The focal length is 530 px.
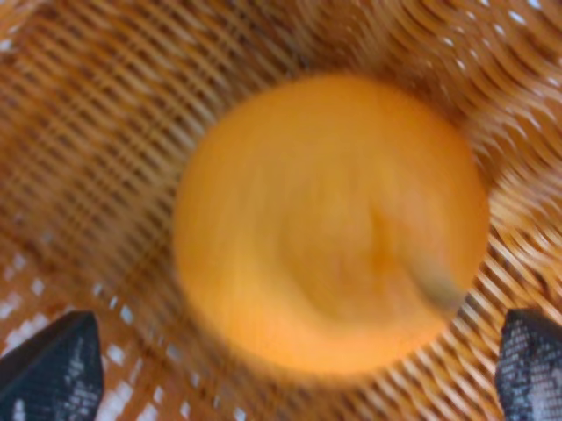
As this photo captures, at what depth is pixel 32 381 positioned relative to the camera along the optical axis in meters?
0.098

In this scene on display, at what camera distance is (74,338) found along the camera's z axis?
0.113 metres

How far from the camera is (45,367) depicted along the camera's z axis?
0.336 feet

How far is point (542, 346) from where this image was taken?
0.360 ft

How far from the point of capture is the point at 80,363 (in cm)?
11.7

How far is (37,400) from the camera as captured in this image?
100 mm

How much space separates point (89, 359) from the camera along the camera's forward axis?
11.8 centimetres
